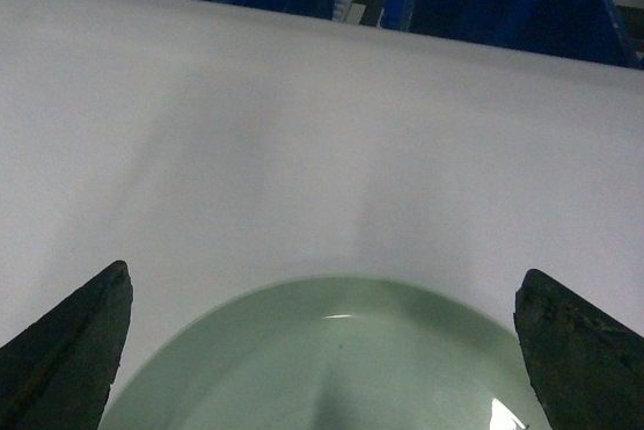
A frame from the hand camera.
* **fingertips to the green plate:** Right by 1 cm / down by 7 cm / forward by 4 cm
